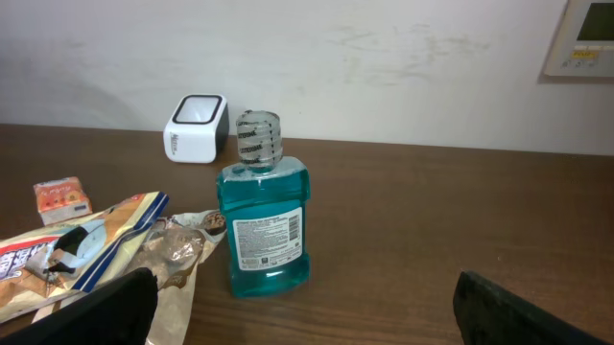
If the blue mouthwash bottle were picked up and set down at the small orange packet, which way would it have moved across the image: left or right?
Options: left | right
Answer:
left
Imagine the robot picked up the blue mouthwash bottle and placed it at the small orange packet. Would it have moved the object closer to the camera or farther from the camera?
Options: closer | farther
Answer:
farther
